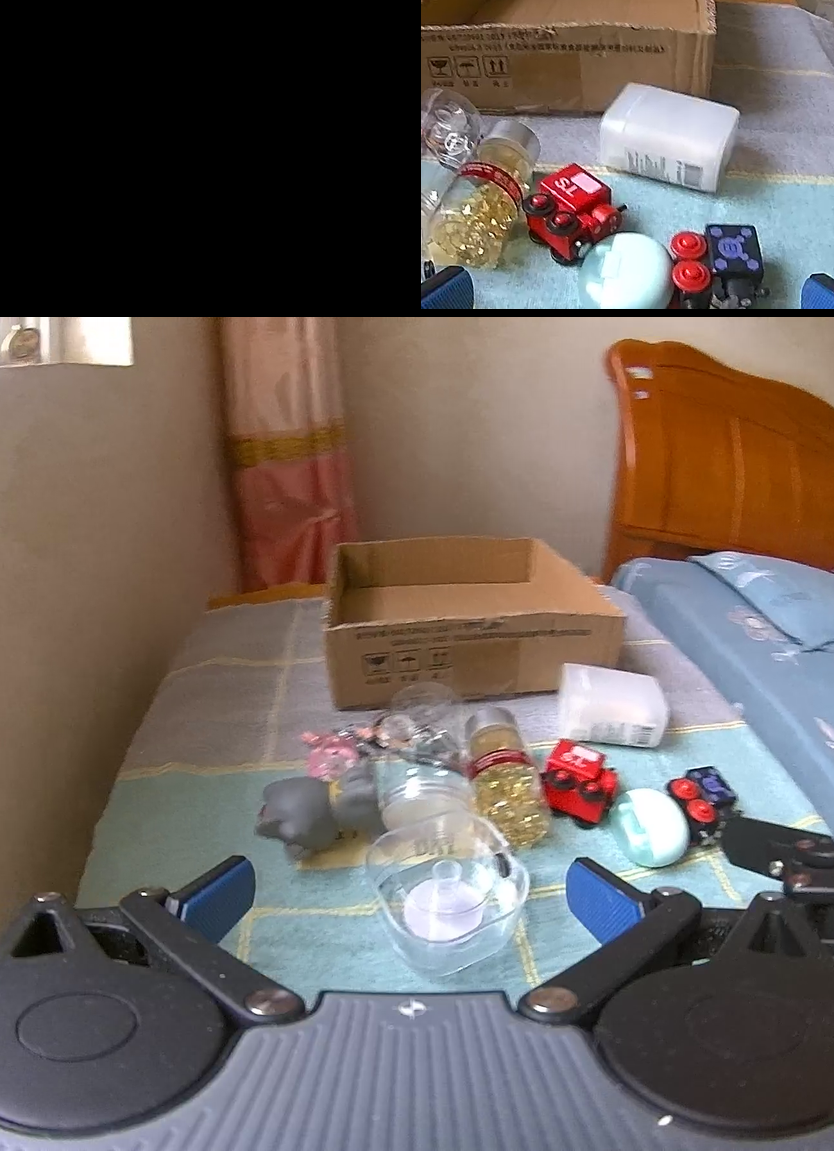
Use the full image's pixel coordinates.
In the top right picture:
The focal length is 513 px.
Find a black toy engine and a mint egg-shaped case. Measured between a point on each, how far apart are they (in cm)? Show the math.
Black toy engine: pixel (726, 266), depth ≈ 26.4 cm
Mint egg-shaped case: pixel (629, 279), depth ≈ 26.3 cm
Difference in the image plane ≈ 5.1 cm
Depth difference = 26.4 − 26.3 = 0.1 cm
Straight-line distance = √(difference in the image plane² + depth difference²) = √(5.1² + 0.1²) = 5.1 cm
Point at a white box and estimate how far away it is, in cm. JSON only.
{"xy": [670, 136], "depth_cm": 33.4}
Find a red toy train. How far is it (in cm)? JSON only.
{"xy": [575, 207], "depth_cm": 29.6}
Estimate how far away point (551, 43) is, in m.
0.368
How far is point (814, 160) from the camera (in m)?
0.375
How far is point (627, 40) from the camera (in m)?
0.365
